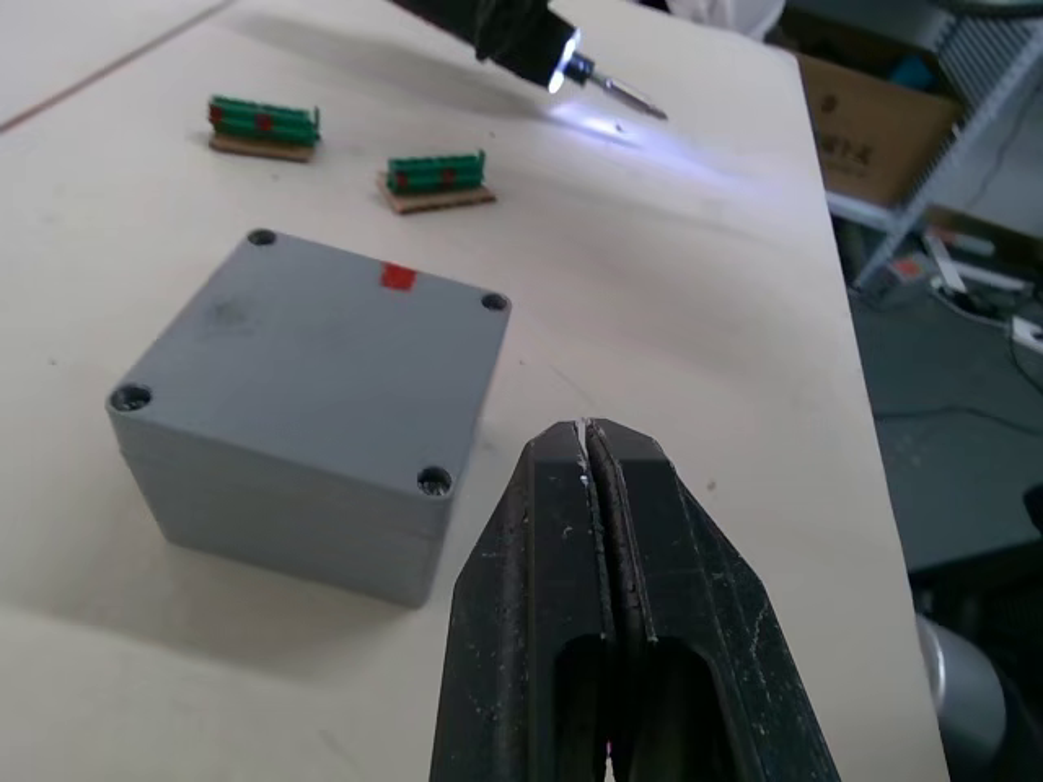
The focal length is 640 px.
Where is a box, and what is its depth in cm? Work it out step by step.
Pixel: (295, 422)
Edges: (138, 363), (468, 454)
Apparent span = sqrt((468 - 138)**2 + (454 - 363)**2) = 342 px
Physical span ~ 7.5 cm
Depth = focal length * physical span / apparent span = 640 * 7.5 / 342 = 14.0 cm
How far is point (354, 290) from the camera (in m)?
0.17
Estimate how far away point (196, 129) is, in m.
0.30
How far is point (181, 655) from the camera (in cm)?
15.8
